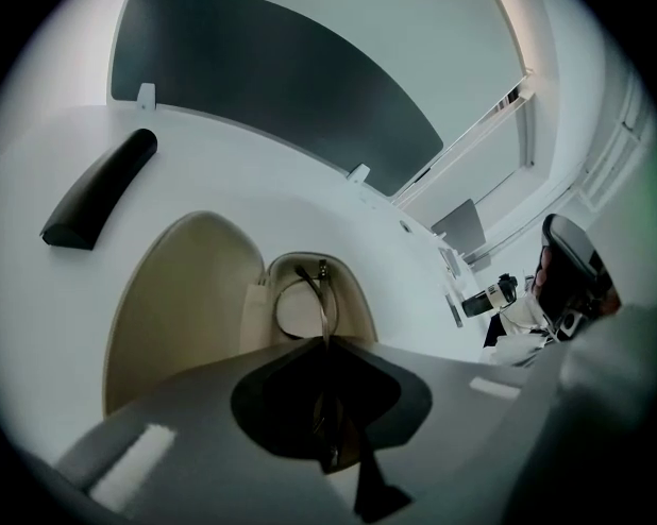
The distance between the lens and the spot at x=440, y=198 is 88.3 cm.
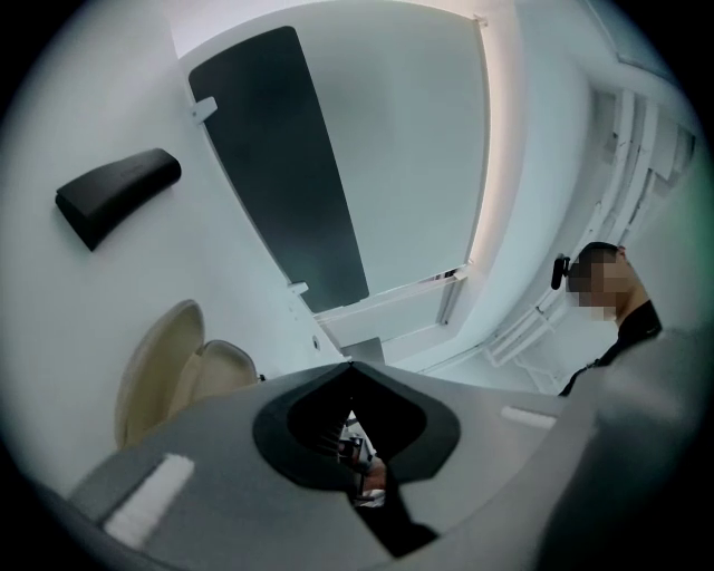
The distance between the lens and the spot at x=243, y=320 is 26.7 cm.
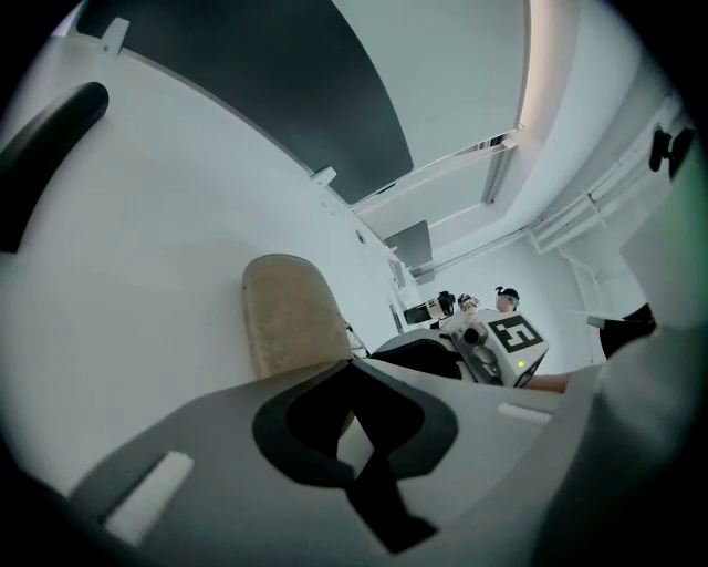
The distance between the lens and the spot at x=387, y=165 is 39.7 cm.
